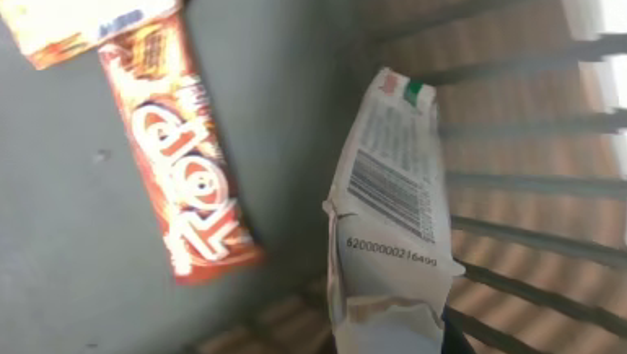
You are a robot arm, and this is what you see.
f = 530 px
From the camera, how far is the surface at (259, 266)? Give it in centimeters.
Approximately 33.3 cm.
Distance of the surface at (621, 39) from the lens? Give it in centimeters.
Approximately 22.1 cm.
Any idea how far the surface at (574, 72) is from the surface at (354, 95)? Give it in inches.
That's roughly 6.0 in.
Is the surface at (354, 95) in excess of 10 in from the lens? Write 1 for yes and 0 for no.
1
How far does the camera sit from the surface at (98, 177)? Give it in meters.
It's about 0.300 m away.
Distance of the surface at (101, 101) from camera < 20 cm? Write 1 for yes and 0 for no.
0
